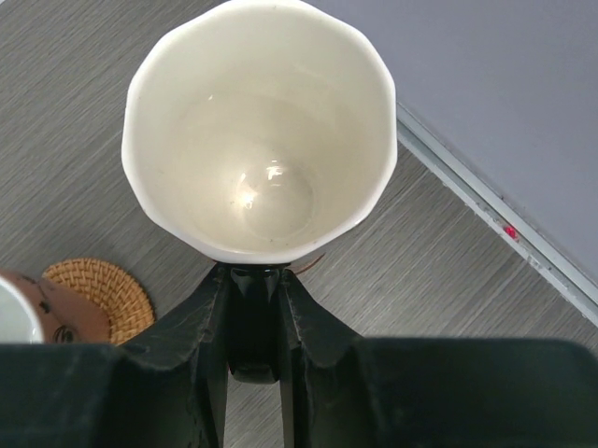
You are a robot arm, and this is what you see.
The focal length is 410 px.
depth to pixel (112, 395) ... 3.9 cm.
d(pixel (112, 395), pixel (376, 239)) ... 25.4 cm.
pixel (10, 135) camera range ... 27.8 cm.
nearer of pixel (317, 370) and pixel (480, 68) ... Pixel (317, 370).
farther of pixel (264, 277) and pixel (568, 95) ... Pixel (568, 95).
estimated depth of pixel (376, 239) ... 28.2 cm.
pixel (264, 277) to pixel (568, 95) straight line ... 30.1 cm.
